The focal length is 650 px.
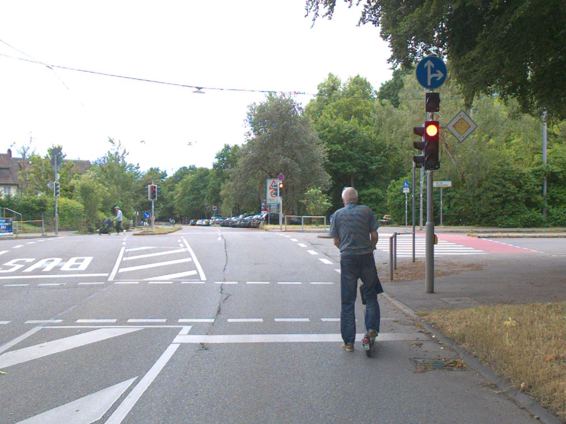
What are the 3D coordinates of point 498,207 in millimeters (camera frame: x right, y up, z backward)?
(14096, 289, -41762)

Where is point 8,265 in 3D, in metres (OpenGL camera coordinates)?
(-7.79, -1.44, -18.83)

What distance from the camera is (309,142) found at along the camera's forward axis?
53045 mm

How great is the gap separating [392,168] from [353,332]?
5879cm

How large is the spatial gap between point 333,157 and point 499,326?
53.9m

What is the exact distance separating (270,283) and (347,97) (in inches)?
2667

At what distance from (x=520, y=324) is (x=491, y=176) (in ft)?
120

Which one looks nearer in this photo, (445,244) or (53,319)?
(53,319)

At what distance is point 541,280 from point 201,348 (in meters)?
8.67

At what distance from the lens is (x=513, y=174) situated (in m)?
41.7

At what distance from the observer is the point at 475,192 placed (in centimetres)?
4343

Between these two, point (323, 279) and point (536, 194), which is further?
point (536, 194)

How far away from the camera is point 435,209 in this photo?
142ft

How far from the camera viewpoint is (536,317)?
7523 mm

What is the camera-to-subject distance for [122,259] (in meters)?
20.1

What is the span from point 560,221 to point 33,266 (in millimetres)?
34665

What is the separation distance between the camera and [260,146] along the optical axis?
52.9m

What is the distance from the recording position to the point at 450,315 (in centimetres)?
885

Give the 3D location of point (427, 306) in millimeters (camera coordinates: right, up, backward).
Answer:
(2333, -1456, -10383)

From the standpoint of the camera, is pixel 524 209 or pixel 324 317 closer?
pixel 324 317

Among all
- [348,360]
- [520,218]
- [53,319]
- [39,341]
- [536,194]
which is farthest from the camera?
[536,194]

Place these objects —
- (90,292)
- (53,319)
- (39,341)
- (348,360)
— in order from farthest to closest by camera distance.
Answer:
(90,292) > (53,319) > (39,341) > (348,360)

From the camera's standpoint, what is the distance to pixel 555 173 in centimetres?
4241
